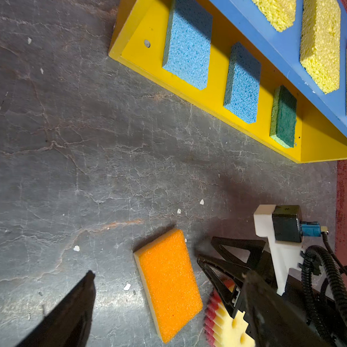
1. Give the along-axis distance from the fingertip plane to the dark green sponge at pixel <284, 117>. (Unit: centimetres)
36.6 cm
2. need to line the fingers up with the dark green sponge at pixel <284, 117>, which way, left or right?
right
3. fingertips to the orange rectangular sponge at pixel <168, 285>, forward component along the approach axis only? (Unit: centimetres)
10.6 cm
